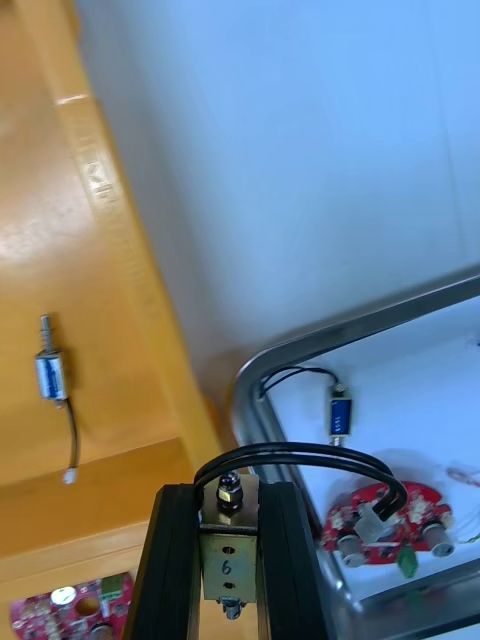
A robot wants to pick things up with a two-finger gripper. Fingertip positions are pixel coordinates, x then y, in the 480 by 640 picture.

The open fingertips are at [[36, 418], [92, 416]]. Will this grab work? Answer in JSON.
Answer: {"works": false, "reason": "misses"}

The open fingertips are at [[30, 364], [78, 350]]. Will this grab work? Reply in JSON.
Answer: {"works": true}

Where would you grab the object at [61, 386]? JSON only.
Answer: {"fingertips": [[25, 354], [84, 352]]}

